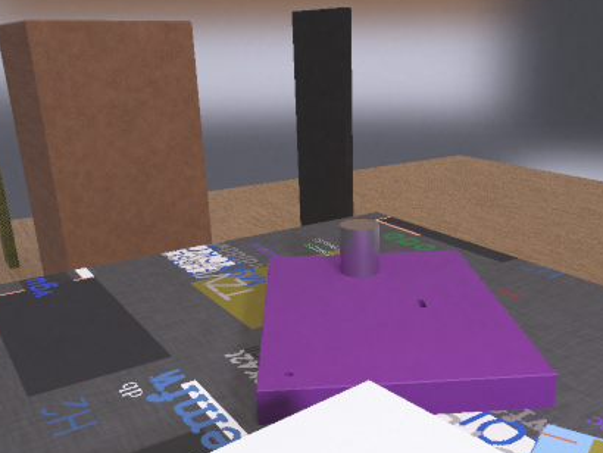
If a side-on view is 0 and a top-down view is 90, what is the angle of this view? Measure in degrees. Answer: About 16 deg.
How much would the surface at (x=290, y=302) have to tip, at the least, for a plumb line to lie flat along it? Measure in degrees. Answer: About 90 deg.
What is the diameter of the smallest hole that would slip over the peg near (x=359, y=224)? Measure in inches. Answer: About 1 inch.
